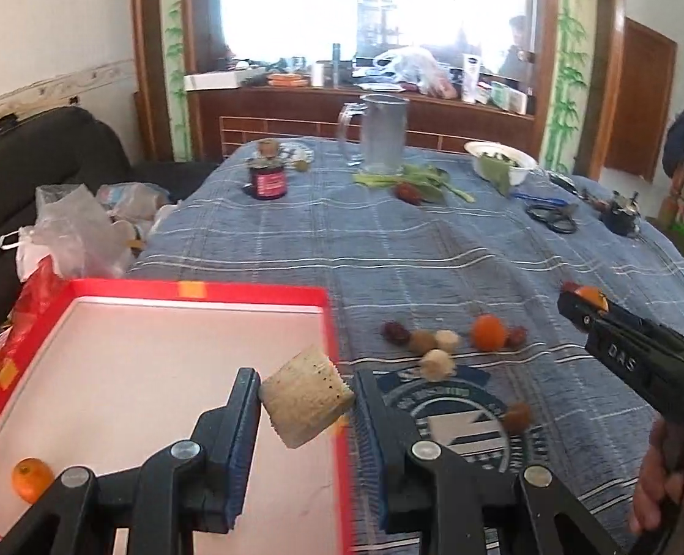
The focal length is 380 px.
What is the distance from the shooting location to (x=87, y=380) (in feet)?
0.782

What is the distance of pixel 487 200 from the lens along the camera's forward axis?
1.956ft

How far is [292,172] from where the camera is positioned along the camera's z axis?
2.118ft

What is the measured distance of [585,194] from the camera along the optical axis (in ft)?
2.248

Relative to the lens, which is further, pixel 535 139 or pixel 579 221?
pixel 535 139

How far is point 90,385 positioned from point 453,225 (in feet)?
1.440

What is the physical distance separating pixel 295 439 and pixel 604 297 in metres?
0.248

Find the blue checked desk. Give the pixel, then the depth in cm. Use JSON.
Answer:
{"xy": [432, 247], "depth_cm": 45.7}

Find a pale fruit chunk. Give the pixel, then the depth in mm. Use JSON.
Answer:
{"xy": [305, 404], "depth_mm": 110}

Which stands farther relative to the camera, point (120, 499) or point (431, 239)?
point (431, 239)

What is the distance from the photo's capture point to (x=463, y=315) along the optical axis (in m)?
0.358

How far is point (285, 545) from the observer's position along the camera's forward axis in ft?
0.558

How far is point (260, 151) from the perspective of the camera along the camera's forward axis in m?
0.515

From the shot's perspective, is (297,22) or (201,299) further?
(297,22)

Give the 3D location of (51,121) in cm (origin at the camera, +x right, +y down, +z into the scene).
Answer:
(-91.4, -51.0, 86.4)

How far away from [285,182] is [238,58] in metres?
1.041

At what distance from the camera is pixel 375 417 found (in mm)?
91

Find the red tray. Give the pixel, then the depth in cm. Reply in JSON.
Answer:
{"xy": [212, 288], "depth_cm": 32.7}

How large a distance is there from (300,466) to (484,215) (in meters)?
0.468

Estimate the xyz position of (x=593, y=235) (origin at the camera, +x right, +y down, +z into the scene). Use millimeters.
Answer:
(428, -71, 534)
